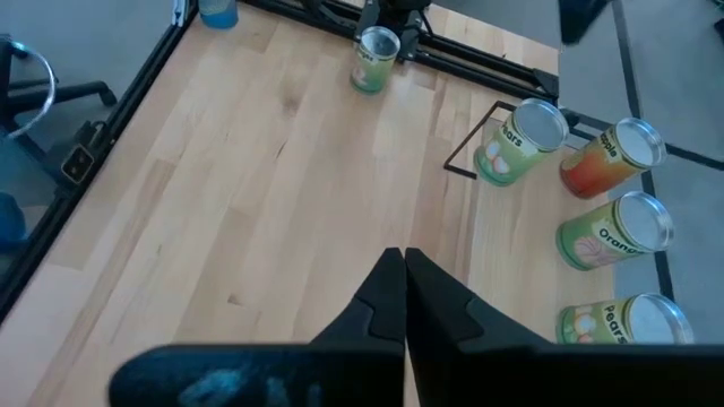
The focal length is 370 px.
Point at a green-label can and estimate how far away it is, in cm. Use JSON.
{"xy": [641, 318], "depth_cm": 34.2}
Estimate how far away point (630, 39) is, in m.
2.483
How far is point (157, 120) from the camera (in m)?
0.576
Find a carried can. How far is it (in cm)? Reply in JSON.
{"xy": [625, 230], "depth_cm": 38.2}
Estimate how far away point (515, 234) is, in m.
0.463
